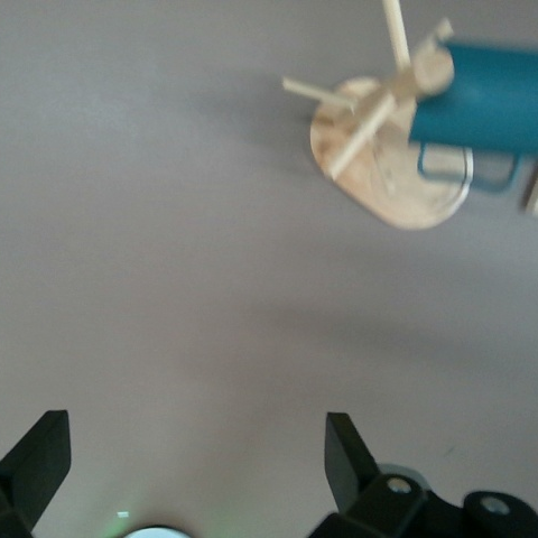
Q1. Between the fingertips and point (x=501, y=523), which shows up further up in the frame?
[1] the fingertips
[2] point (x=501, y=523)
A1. [1] the fingertips

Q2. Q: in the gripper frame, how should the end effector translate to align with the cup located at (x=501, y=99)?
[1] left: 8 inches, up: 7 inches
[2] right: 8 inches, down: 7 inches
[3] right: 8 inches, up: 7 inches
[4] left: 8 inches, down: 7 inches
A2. [3] right: 8 inches, up: 7 inches

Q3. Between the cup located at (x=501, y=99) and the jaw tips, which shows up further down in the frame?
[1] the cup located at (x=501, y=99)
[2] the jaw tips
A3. [2] the jaw tips

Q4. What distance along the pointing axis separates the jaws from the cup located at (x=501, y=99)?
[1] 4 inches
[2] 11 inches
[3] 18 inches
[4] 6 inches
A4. [4] 6 inches

